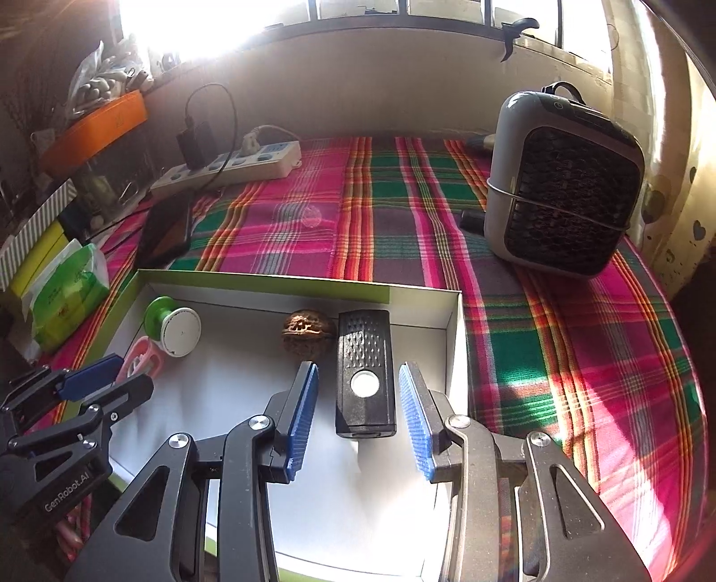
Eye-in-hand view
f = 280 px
With x counting up from the image's left edge, would assigning the grey mini heater near 568,170's x to the power strip near 274,160 by mistake give an x that is too small or too large?
(a) too small
(b) too large
Answer: (b) too large
To line the power strip near 274,160 up vertically with the grey mini heater near 568,170 in the picture, must the power strip near 274,160 slide to the left?
(a) no
(b) yes
Answer: (a) no
Suppose the lens is sharp at the distance of the power strip near 274,160. Is the walnut near 309,332 blurry from being in front of the focus or behind the focus?
(a) in front of the focus
(b) behind the focus
Answer: (a) in front of the focus
